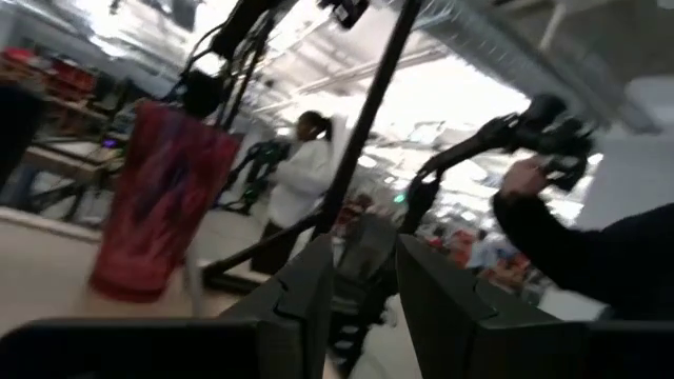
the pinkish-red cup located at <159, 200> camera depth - 270 millimeters
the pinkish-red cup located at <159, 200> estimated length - 157 millimeters
